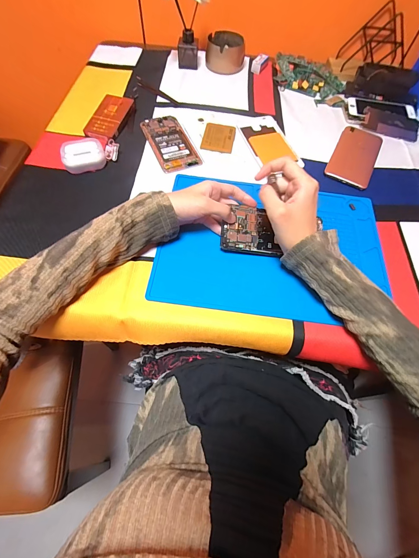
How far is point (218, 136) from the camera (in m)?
0.48
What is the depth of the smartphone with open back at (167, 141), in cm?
48.2
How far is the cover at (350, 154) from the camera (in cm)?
48.8
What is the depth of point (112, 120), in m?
0.48
